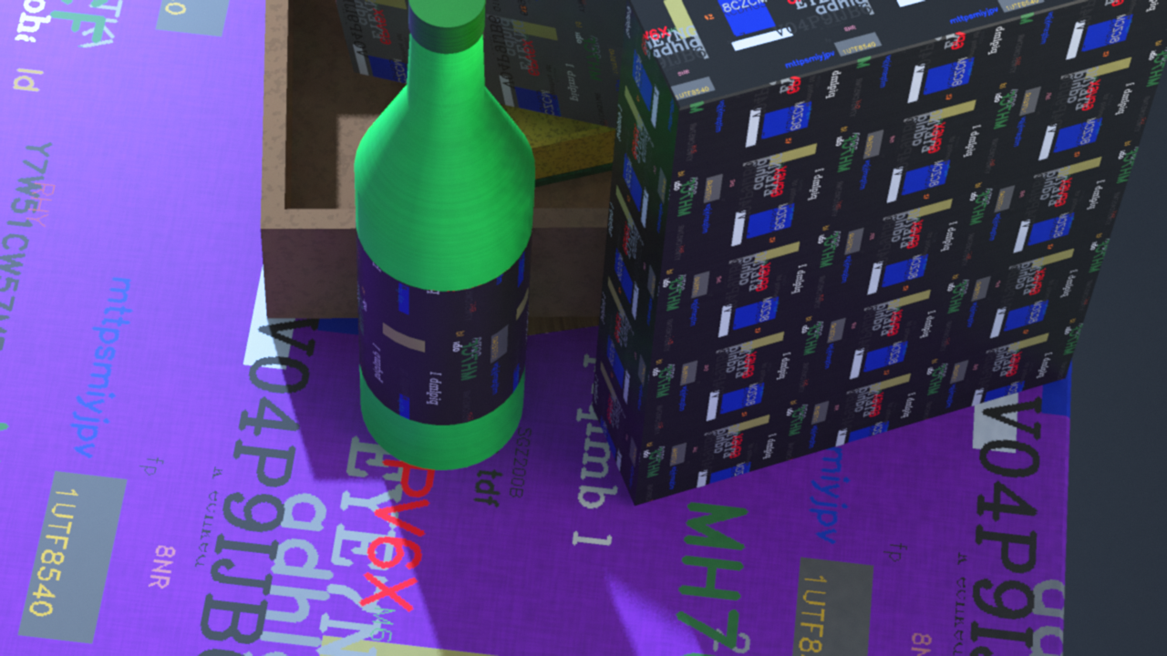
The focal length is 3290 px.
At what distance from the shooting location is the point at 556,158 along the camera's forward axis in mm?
1582

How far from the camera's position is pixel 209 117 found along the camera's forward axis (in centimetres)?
161.7

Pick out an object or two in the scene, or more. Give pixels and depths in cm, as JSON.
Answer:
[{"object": "bottle", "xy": [443, 252], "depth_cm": 136.3}]

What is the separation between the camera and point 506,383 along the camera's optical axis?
1475 mm

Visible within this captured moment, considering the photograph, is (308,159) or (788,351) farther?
(308,159)

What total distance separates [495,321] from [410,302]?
0.140ft

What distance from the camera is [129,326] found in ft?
5.082

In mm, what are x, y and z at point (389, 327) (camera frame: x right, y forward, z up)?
(-84, 1425, 0)

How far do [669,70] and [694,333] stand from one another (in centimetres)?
17.0

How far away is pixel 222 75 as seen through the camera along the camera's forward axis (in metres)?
1.631

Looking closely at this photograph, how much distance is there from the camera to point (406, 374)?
1.450 meters

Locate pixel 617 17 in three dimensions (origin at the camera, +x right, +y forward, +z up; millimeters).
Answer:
(15, 1481, 140)

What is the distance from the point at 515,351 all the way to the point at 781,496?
0.148 meters

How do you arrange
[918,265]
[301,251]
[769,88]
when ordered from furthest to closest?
[301,251], [918,265], [769,88]

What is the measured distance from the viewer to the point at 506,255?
1385mm

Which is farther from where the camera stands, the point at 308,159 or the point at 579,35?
the point at 308,159

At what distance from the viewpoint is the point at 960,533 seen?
1507 mm

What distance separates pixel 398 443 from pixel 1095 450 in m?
1.184
